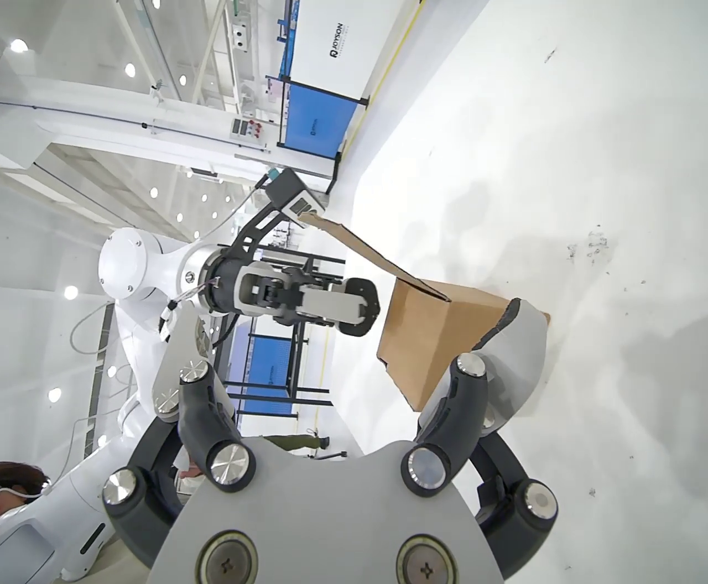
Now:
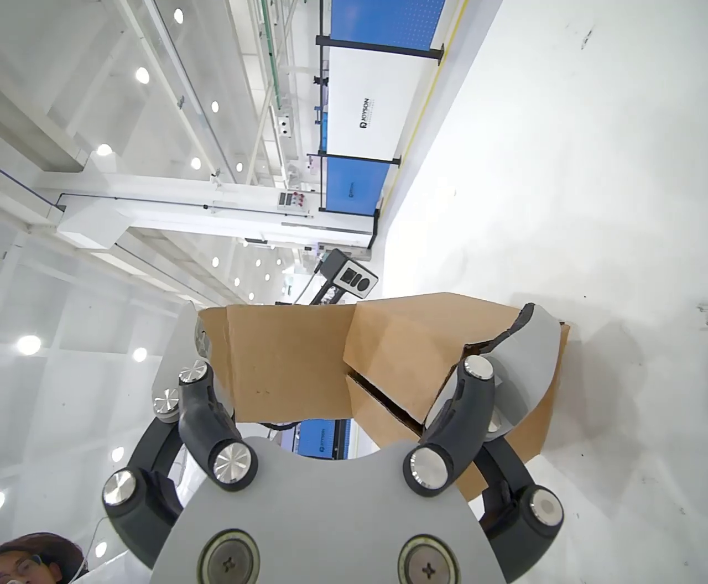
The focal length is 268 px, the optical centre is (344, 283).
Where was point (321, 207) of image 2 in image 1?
[279, 141]
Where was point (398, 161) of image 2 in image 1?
[366, 102]
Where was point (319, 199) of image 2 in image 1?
[278, 132]
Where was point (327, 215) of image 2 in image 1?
[285, 152]
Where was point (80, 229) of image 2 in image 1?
out of view
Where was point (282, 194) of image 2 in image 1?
[236, 121]
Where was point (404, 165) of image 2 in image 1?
[372, 107]
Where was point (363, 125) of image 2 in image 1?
[333, 53]
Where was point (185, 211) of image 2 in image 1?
[119, 129]
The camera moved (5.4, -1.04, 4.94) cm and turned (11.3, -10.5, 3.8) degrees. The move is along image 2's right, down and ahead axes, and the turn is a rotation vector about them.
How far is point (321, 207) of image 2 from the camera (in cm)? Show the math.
Same point in image 1: (279, 141)
Lens distortion: small
Corrected for the turn = (279, 141) rotated by (-11.3, 10.5, -3.8) degrees = (326, 208)
Parallax in x = 326 - 321 = 5 px, too small to triangulate
Estimated depth ~ 434.3 cm
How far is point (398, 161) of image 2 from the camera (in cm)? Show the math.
Same point in image 1: (366, 102)
Lens distortion: small
Corrected for the turn = (366, 102) rotated by (-11.3, 10.5, -3.8) degrees = (402, 165)
Parallax in x = 402 - 398 = 4 px, too small to triangulate
Estimated depth ~ 342.9 cm
